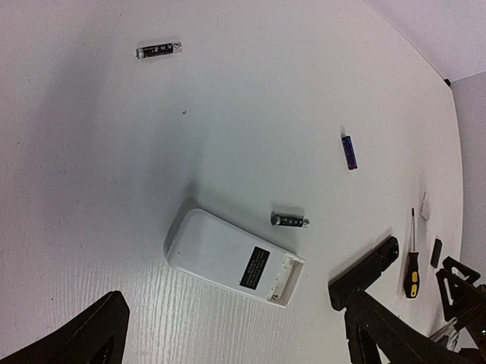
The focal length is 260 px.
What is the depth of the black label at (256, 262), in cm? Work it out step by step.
True size ≈ 3.6 cm
Edge pixels: (247, 287), (262, 249)
Apparent size = sqrt((262 - 247)^2 + (287 - 249)^2) = 41 px
Distance from the camera = focal length * true size / apparent size = 260 * 3.6 / 41 = 22.8 cm
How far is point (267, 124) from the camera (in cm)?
26.1
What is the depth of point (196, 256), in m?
0.199
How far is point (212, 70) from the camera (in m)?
0.241
